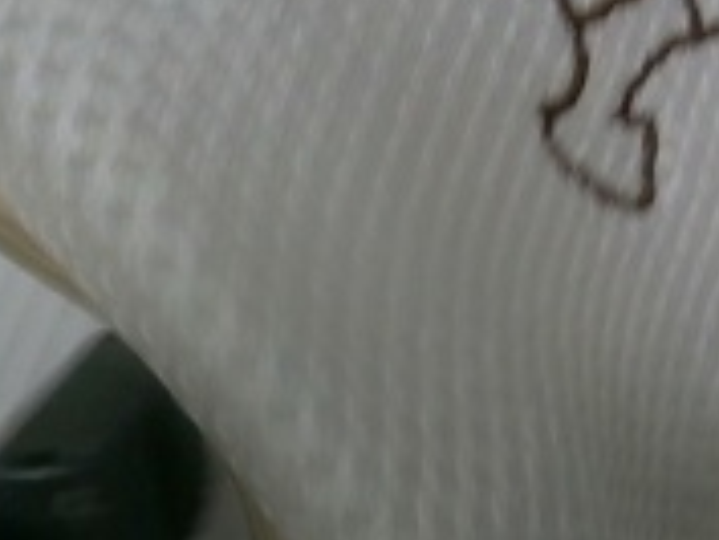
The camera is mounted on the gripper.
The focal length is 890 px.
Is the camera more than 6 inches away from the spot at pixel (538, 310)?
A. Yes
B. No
B. No

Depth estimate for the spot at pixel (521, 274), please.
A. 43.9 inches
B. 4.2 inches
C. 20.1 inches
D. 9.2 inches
B. 4.2 inches

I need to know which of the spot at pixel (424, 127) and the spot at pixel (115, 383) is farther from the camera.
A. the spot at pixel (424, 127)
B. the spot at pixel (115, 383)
A. the spot at pixel (424, 127)

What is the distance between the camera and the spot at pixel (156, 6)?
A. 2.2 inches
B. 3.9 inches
B. 3.9 inches

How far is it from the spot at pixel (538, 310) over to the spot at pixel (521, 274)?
0.2 inches.

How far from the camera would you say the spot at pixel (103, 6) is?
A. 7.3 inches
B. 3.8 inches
B. 3.8 inches

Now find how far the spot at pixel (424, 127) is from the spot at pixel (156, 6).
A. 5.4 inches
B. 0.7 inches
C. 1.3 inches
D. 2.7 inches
C. 1.3 inches

